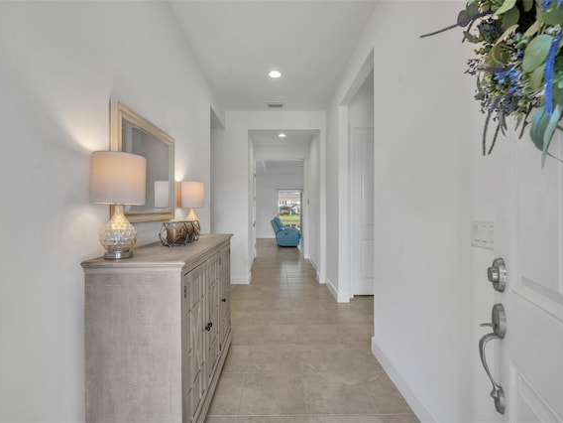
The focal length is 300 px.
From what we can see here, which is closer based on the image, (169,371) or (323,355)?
(169,371)

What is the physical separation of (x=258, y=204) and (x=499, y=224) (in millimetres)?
11638

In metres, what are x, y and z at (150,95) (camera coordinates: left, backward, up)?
(0.93, -2.10, 0.82)

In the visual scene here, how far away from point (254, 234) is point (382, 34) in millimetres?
5009

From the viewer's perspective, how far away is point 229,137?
5.02 m

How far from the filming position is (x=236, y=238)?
5.02 metres

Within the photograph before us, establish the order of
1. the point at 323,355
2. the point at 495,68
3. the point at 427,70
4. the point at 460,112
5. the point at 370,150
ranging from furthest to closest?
the point at 370,150, the point at 323,355, the point at 427,70, the point at 460,112, the point at 495,68

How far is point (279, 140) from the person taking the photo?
6663 millimetres

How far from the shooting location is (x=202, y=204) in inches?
111

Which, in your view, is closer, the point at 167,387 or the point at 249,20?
the point at 167,387

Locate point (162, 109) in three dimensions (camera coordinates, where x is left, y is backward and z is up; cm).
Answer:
(94, -232, 80)

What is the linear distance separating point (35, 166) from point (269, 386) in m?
1.97

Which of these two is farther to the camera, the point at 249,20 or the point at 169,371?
the point at 249,20

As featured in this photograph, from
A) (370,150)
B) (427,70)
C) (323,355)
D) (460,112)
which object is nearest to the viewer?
(460,112)

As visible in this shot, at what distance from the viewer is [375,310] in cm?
260

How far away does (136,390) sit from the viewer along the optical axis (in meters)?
1.34

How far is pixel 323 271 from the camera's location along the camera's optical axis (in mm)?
5107

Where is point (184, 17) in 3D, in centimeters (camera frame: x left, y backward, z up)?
(85, -259, 169)

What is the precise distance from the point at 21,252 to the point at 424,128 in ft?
6.35

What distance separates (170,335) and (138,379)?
24 cm

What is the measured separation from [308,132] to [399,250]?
3.66 m

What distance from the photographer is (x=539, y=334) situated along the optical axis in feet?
2.21

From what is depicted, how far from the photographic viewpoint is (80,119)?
1.34 metres
